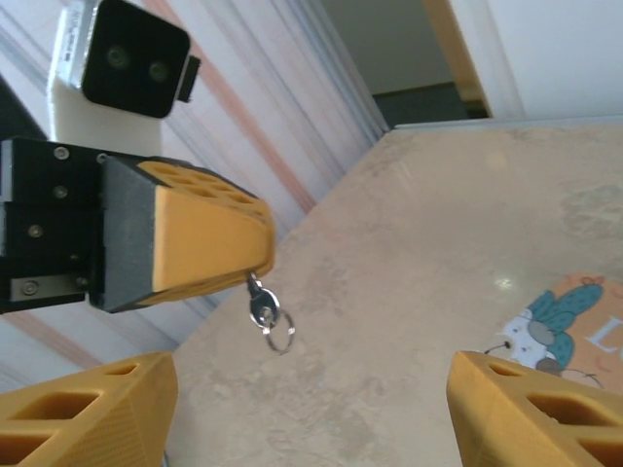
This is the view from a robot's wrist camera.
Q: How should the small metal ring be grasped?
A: Gently pinch it by its edge.
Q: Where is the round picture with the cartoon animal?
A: It is on the shiny beige surface at the right.
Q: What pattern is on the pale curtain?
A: Stripes
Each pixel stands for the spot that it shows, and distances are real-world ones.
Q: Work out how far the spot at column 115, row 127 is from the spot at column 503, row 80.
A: Measured in 3D, the distance from the spot at column 115, row 127 to the spot at column 503, row 80 is 0.710 m.
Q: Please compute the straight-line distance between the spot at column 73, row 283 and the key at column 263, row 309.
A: The estimated distance from the key at column 263, row 309 to the spot at column 73, row 283 is 0.086 m.
